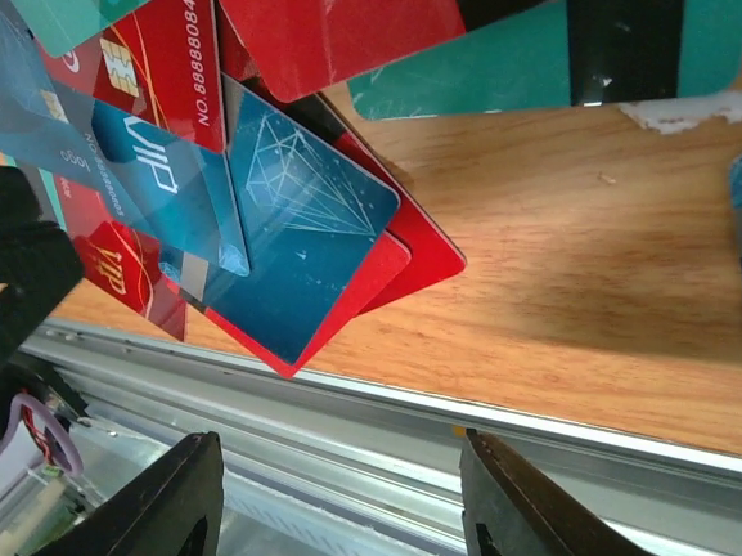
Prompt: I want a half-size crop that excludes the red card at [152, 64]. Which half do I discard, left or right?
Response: left

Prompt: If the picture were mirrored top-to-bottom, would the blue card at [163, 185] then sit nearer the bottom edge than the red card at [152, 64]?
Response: no

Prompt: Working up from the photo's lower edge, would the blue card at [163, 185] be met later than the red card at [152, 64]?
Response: no

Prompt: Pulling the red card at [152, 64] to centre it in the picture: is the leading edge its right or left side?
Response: right

